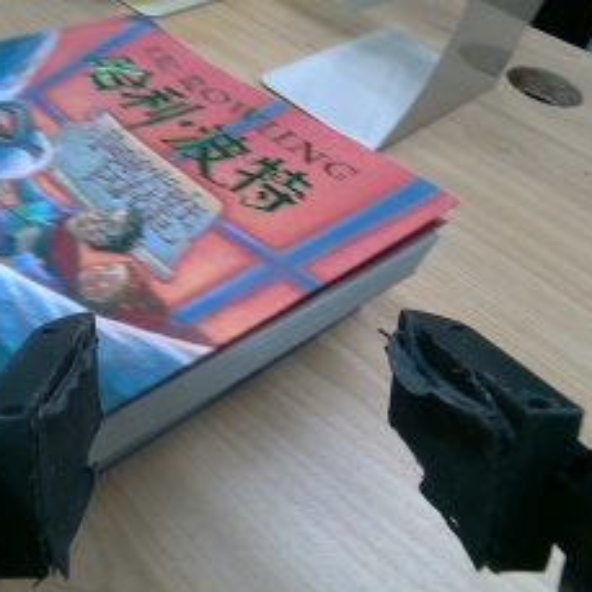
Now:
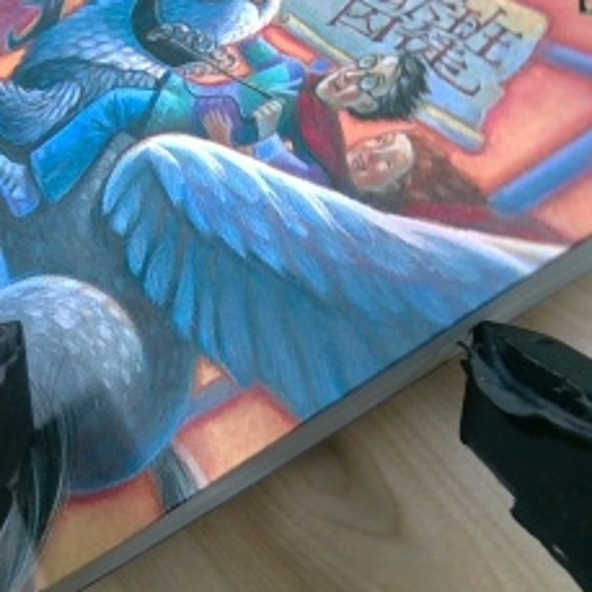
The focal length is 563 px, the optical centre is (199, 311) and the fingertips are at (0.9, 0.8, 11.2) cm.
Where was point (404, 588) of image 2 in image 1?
out of view
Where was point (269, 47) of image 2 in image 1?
[36, 187]
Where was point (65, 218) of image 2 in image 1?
out of view
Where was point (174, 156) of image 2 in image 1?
out of view
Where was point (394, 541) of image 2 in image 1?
out of view
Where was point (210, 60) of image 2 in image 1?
out of view
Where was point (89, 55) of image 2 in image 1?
out of view
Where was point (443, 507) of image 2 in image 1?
[146, 565]
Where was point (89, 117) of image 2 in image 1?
out of view
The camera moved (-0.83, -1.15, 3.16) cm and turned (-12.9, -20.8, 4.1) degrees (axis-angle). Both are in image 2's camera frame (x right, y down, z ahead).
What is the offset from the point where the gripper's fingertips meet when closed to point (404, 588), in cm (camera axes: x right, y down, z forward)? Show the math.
Same point in image 1: out of view, so can't triangulate
Depth by eye ≈ 12.0 cm
Right of the camera = (x − centre x) × depth / focal length = (404 − 199) × 12.0 / 563 = 4.4 cm
Down from the camera = (y − centre y) × depth / focal length = (588 − 311) × 12.0 / 563 = 5.9 cm
From the fingertips = (right, down, depth) − fingertips = (4.4, 5.9, 12.0) − (0.9, 0.8, 11.2) = (3.5, 5.1, 0.8) cm
Is that point where the fingertips would close? no
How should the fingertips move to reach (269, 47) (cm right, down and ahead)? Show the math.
Same point in image 1: (36, 187)
Lens distortion: small
Without the rotation = (36, 187) rotated by (12.9, 20.8, -4.1) degrees = (228, 57)
Shift in x = 228 − 269 = -41 px
Pixels from centre = 228 − 199 = 29 px
Depth = (focal length × move right − pixels from centre × move ahead) / shift = (563 × (-0.83) − 29 × 3.16) / (-41) = (-467.29 − 91.64) / (-41) = -558.93 / (-41) = 13.6 cm
Right of the camera = (x − centre x) × depth / focal length = (269 − 199) × 13.6 / 563 = 1.7 cm
Down from the camera = (y − centre y) × depth / focal length = (47 − 311) × 13.6 / 563 = -6.4 cm
From the fingertips = (right, down, depth) − fingertips = (1.7, -6.4, 13.6) − (0.9, 0.8, 11.2) = (0.8, -7.2, 2.4) cm
Is that point where the fingertips would close? no
